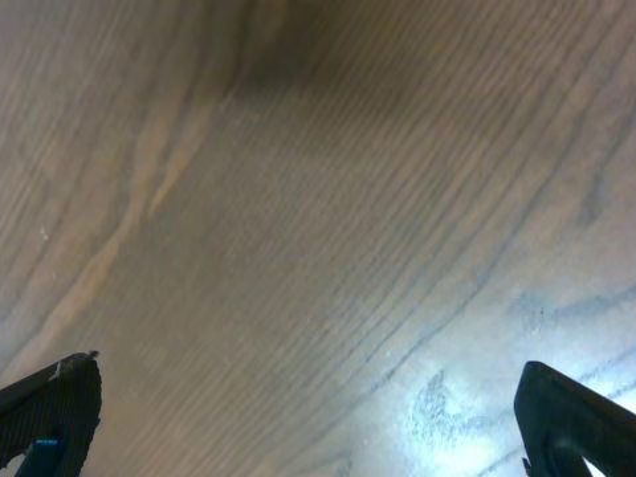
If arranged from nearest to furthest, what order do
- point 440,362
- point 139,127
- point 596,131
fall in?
point 596,131
point 440,362
point 139,127

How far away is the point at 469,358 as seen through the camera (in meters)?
0.223

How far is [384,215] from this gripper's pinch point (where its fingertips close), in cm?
14.1

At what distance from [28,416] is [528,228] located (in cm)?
20.6

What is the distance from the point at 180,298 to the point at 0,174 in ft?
0.503

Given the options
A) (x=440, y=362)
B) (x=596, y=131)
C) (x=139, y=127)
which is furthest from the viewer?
(x=139, y=127)

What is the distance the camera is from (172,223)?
252 mm

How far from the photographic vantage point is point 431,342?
22.6cm

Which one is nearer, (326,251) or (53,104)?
(326,251)

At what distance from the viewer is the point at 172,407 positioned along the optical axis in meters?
0.270

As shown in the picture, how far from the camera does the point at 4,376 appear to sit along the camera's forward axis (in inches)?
11.83

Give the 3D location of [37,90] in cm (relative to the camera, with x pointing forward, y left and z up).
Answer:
(26.3, 17.7, 9.4)

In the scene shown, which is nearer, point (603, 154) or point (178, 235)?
point (603, 154)

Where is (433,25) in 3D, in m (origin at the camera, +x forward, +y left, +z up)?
(0.206, -0.055, 0.102)

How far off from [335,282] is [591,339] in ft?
0.413

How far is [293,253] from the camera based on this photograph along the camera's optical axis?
23.7 centimetres

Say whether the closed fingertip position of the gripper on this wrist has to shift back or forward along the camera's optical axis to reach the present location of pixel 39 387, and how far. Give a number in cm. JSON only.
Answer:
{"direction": "back", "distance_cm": 1.7}

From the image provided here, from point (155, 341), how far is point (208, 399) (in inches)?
1.93

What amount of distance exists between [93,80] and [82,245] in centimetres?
10.3

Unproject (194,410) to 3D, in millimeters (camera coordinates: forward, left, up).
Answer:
(266, 78, -107)

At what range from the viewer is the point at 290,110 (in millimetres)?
227

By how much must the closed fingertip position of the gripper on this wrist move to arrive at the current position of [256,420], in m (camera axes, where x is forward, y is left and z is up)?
(0.162, 0.034, -0.075)

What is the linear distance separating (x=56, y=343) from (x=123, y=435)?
7.7 cm

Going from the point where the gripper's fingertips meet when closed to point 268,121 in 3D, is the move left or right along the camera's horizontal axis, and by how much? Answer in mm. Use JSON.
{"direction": "left", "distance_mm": 23}

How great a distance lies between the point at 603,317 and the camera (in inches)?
8.10

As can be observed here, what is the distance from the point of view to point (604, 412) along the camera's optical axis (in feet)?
0.229

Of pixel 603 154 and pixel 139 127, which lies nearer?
pixel 603 154
